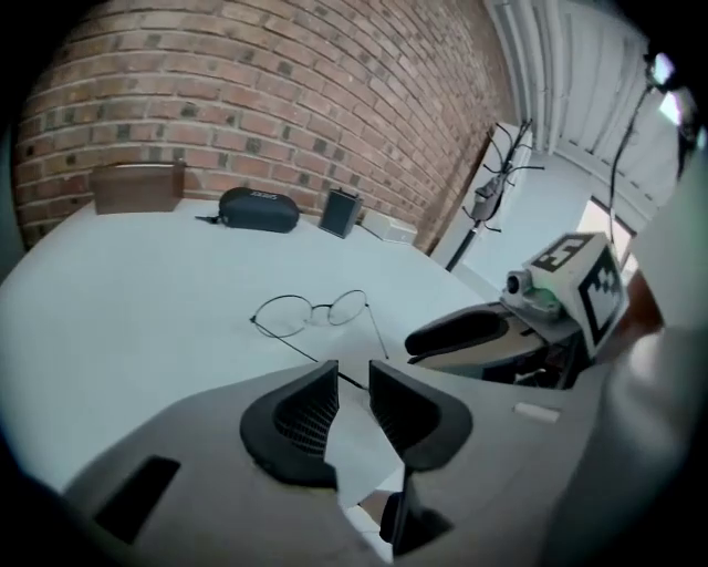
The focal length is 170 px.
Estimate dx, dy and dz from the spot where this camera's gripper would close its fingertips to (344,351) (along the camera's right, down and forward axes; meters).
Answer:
(-0.018, 0.025, 0.060)

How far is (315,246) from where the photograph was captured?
36.0 cm

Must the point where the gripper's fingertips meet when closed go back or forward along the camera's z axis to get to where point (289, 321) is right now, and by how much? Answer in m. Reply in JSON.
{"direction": "forward", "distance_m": 0.064}

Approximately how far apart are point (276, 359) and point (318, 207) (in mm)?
564

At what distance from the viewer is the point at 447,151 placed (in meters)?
0.756

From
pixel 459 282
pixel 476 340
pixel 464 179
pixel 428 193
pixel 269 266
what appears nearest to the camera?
pixel 476 340

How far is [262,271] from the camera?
221 millimetres

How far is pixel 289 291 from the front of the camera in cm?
21.2

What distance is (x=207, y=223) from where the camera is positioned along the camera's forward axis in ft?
0.854

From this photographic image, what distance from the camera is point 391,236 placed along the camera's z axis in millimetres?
669

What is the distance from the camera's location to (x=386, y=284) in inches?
13.48

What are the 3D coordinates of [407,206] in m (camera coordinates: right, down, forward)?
(0.302, -0.406, 0.870)

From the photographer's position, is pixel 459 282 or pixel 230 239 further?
pixel 459 282

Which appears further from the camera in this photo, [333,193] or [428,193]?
[428,193]

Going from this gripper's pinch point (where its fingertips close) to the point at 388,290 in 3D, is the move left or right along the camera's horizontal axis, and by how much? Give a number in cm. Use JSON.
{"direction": "right", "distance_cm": 6.1}

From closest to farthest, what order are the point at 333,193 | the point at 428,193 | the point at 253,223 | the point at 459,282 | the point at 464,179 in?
1. the point at 253,223
2. the point at 333,193
3. the point at 459,282
4. the point at 428,193
5. the point at 464,179

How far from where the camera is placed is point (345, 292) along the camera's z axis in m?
0.261

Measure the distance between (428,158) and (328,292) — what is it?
91.7 cm

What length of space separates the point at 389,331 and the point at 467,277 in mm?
1216

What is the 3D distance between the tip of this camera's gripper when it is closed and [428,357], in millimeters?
51

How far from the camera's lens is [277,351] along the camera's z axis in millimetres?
140

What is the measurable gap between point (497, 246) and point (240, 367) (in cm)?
153.2

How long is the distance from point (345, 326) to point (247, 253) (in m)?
0.194

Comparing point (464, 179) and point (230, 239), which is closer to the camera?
point (230, 239)

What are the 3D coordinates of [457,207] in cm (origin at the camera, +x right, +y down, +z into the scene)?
(88.7, -61.1, 123.5)

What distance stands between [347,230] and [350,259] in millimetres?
134

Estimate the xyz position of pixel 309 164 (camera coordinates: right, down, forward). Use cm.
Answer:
(-14.2, -36.6, 46.4)
